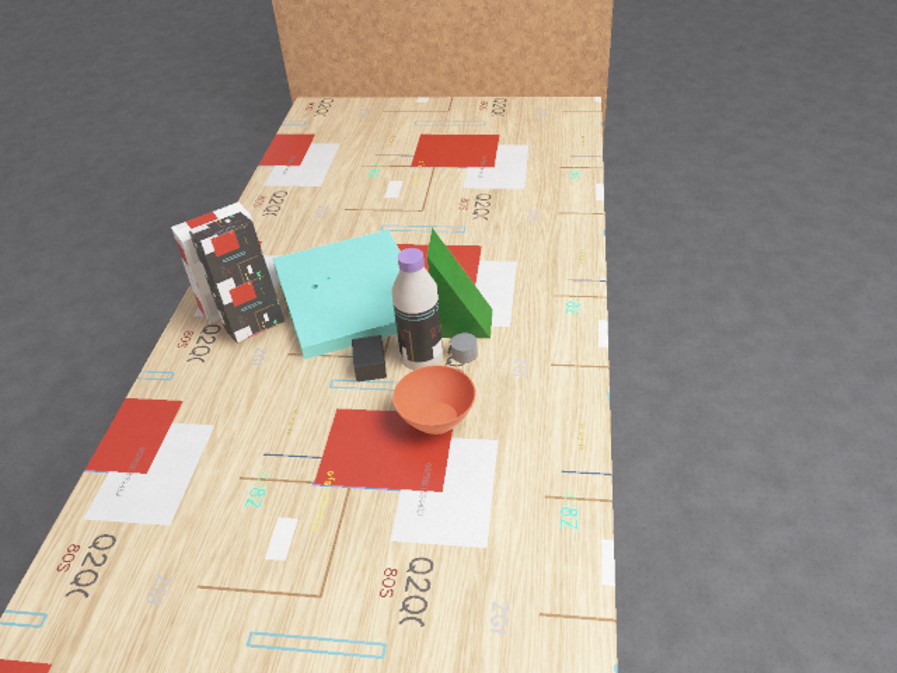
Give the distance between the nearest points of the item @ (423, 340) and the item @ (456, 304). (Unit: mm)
~10 millimeters
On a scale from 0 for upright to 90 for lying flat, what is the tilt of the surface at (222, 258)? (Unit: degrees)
~11 degrees
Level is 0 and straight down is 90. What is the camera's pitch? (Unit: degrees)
~42 degrees
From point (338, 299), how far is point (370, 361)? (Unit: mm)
~143 millimeters
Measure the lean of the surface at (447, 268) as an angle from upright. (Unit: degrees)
~28 degrees
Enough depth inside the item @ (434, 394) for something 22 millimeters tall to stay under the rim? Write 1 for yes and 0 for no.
1
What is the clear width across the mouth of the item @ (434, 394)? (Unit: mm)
~92 millimeters
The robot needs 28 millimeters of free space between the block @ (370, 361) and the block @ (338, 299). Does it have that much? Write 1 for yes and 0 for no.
0
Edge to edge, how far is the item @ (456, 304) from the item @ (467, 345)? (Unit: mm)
~14 millimeters
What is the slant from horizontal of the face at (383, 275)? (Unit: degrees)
~0 degrees
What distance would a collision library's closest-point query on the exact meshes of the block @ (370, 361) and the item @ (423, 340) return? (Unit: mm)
~20 millimeters
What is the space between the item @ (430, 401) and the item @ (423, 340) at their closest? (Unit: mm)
~38 millimeters
